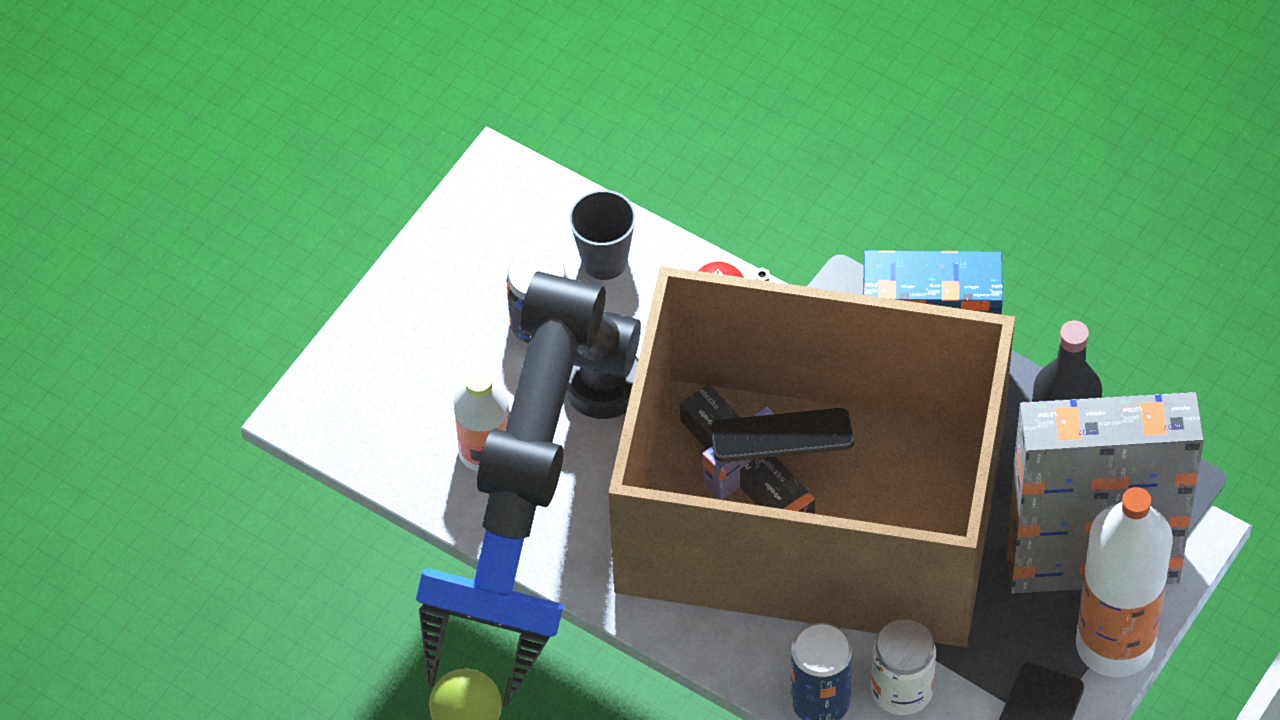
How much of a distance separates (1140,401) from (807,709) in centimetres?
50.1

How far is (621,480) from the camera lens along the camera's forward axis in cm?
456.0

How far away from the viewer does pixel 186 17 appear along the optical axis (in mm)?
6069

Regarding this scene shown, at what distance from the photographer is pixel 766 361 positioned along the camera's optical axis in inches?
189.47

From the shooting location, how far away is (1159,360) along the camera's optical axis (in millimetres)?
5715

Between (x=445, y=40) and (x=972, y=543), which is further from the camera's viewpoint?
(x=445, y=40)

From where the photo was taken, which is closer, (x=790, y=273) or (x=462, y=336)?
(x=462, y=336)

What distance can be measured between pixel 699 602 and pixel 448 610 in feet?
1.105

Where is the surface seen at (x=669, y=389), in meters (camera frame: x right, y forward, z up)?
(0.034, 4.878, -0.034)

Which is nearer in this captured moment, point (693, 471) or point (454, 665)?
point (693, 471)

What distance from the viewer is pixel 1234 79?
5.966 m

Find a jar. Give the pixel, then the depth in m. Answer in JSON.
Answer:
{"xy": [903, 667], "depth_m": 4.560}

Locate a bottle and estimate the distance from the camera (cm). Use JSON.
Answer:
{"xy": [478, 414], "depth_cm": 473.7}

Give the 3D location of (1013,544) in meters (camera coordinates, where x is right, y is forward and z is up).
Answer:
(0.414, 4.666, -0.204)

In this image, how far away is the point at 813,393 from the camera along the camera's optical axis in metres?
4.851

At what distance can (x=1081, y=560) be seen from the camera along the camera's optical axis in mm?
4670

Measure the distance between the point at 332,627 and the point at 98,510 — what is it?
0.368 meters

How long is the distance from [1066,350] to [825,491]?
381 mm

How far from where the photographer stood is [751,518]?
4540 millimetres
